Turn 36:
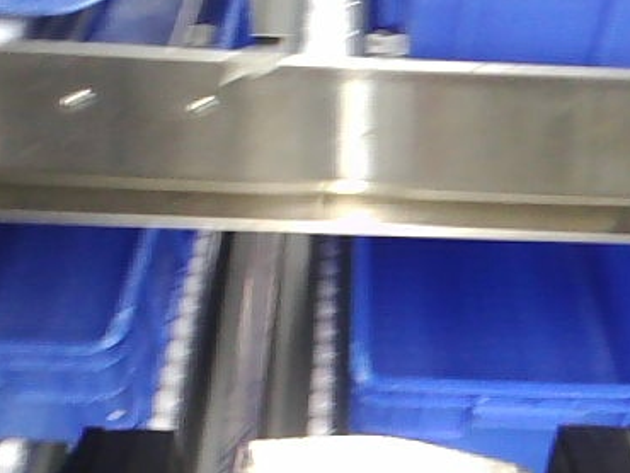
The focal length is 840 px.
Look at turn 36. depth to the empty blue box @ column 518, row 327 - 95.7 centimeters
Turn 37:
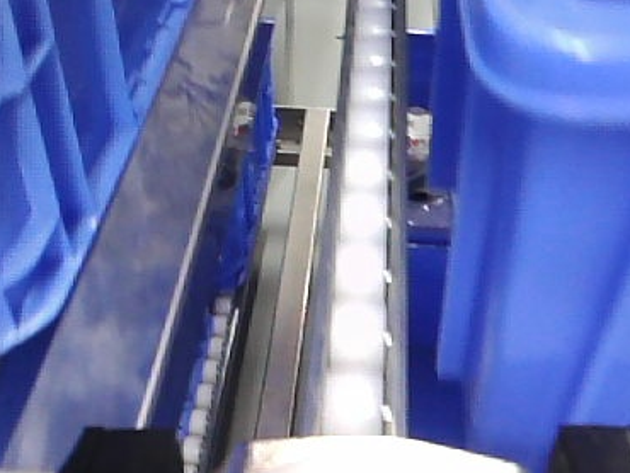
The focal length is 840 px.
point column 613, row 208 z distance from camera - 19.7 centimeters
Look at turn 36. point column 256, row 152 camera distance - 42.1 centimeters
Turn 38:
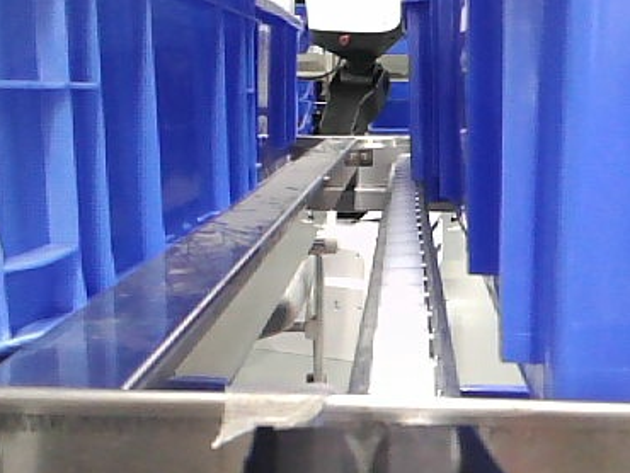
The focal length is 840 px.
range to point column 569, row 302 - 21.2 centimeters
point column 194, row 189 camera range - 52.3 centimeters
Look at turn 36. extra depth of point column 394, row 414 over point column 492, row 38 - 40.9 centimeters
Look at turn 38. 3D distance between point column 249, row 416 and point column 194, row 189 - 33.1 centimeters
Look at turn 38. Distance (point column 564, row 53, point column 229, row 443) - 12.4 centimeters
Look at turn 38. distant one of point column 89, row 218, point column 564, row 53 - Point column 89, row 218
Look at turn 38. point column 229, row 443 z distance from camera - 20.3 centimeters
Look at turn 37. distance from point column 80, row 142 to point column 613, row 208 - 23.1 centimeters
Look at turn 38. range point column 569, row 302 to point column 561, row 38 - 6.6 centimeters
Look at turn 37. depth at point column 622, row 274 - 21.0 centimeters
